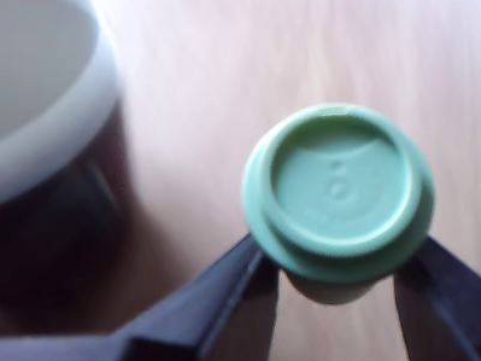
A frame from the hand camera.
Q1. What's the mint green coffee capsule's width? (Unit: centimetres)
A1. 3.5 cm

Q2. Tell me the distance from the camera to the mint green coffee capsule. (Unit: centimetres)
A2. 10.0 cm

